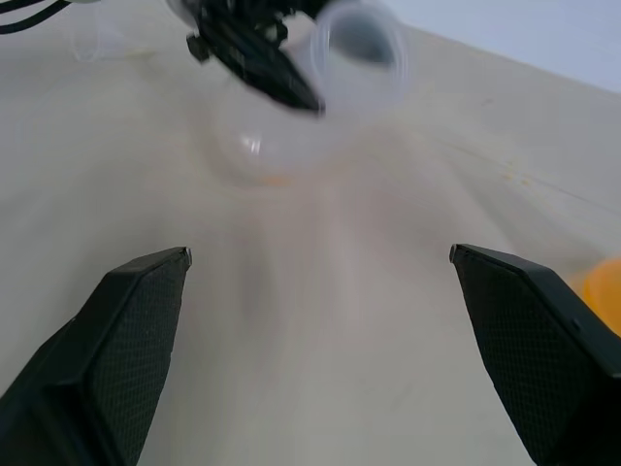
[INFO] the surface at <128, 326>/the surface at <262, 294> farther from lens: surface at <262, 294>
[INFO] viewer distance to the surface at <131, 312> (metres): 0.068
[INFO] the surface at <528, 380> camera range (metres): 0.069
